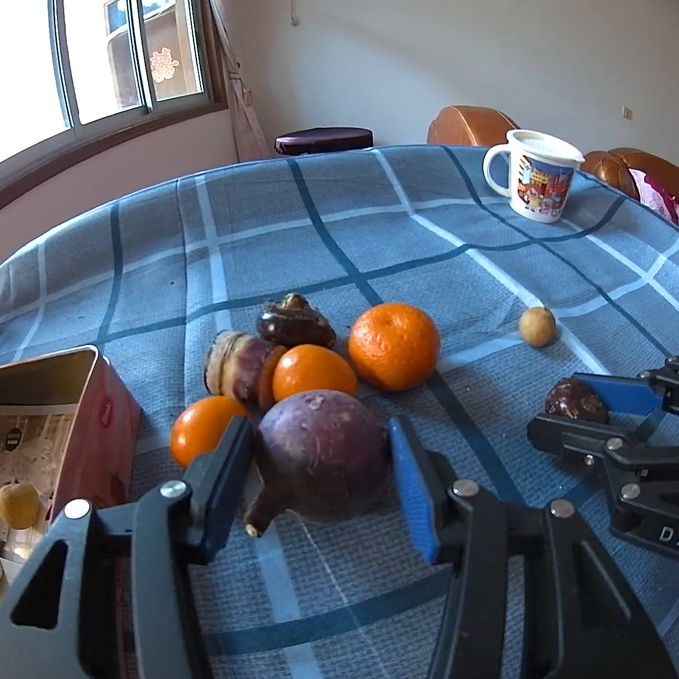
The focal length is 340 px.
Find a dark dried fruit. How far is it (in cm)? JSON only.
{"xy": [290, 323], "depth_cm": 17.6}
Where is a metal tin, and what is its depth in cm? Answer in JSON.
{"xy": [97, 465], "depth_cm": 11.9}
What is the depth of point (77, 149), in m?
0.89
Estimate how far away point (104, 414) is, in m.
0.14
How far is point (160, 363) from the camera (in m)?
0.20
